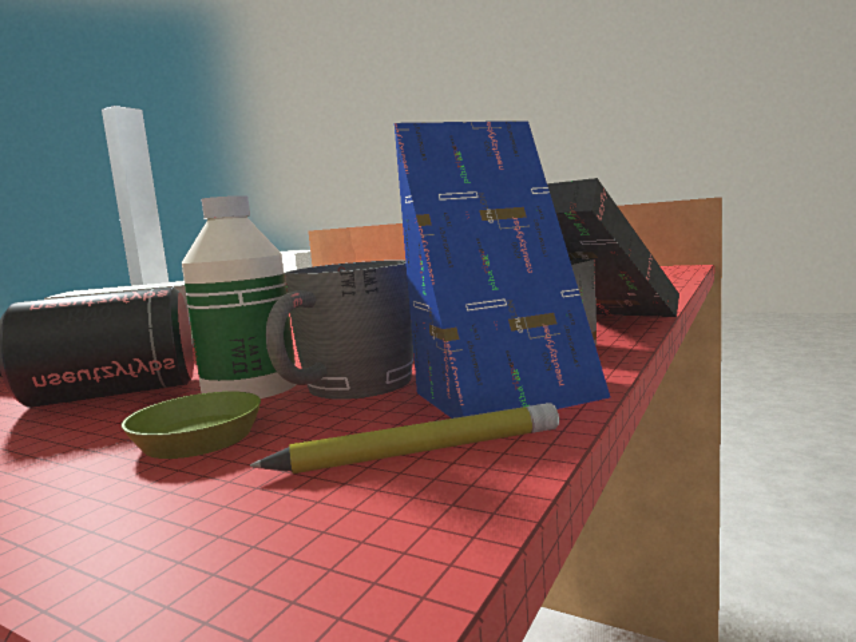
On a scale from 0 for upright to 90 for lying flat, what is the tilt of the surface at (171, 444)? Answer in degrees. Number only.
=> 26
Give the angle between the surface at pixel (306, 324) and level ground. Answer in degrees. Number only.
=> 87
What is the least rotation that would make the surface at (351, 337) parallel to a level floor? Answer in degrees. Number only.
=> 86
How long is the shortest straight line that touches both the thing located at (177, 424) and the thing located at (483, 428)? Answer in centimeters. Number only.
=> 4.2
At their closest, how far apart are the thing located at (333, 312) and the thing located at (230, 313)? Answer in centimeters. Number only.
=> 0.5
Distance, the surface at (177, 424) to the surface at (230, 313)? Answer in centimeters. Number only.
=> 7.7
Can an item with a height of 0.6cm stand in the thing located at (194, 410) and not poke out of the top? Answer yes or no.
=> Yes.
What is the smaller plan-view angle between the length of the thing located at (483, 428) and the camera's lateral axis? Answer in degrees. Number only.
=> 14
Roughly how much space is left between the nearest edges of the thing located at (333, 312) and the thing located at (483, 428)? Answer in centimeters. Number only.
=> 7.5
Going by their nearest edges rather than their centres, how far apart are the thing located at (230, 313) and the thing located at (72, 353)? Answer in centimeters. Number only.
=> 1.0
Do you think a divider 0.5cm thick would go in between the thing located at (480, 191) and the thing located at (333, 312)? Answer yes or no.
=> Yes.
